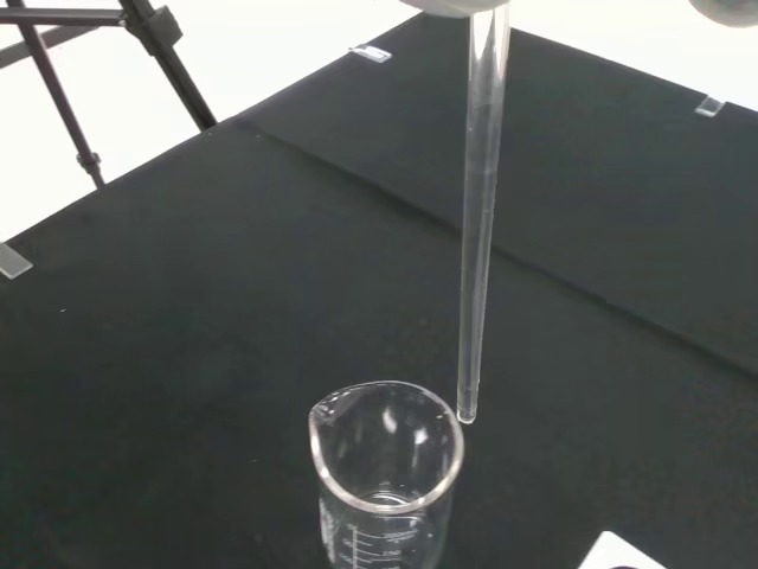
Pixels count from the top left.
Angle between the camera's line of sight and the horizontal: 44 deg
